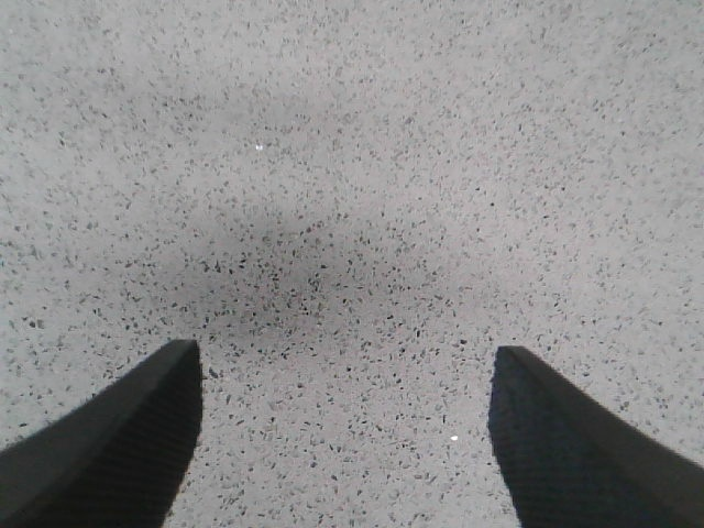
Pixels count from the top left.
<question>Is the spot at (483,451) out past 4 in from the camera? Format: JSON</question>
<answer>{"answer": true}</answer>
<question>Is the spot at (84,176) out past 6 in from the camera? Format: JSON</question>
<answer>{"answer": true}</answer>
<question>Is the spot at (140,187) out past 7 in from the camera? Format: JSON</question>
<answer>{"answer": true}</answer>
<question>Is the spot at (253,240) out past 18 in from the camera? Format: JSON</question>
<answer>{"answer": false}</answer>
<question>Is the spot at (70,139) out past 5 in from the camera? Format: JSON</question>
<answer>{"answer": true}</answer>
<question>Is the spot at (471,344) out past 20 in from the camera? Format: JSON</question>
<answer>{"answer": false}</answer>
